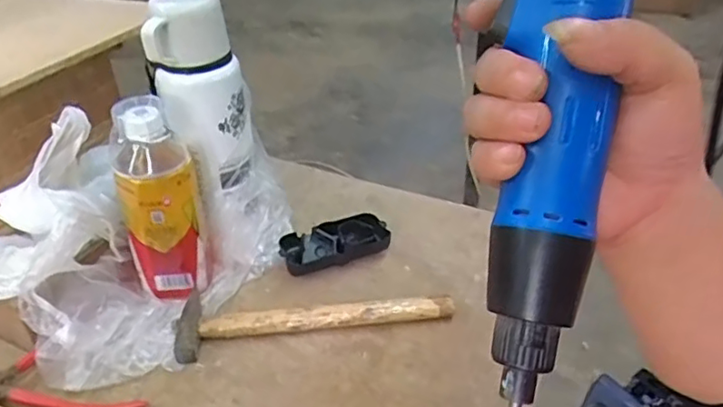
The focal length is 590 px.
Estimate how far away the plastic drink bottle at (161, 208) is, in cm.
53.1
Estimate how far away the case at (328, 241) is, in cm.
60.7
